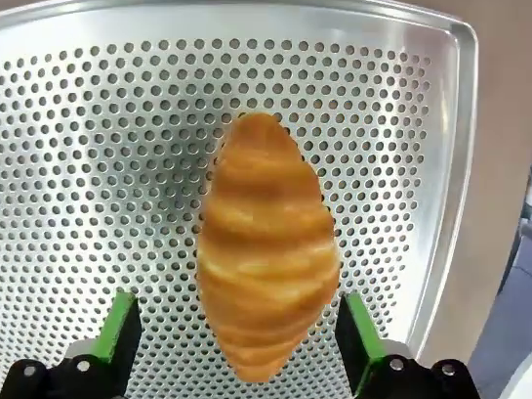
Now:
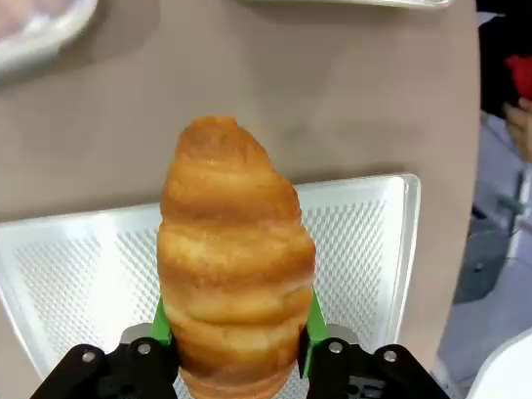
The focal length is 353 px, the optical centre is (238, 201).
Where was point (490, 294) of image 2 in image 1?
hidden
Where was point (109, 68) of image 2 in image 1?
out of view
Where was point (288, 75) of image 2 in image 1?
out of view
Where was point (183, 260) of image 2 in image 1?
moved
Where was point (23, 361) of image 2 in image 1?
out of view
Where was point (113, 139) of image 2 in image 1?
out of view
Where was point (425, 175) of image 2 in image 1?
[479, 31]
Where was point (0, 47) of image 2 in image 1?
out of view
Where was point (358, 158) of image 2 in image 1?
out of view
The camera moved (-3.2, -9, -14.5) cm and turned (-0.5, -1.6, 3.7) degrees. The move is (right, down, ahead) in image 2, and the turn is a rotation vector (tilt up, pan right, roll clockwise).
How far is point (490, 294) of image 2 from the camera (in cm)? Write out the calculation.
Same point in image 1: hidden, so can't triangulate
Depth by eye ~ 154.2 cm
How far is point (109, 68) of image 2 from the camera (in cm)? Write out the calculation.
Same point in image 1: out of view, so can't triangulate
Depth by eye ~ 24.3 cm
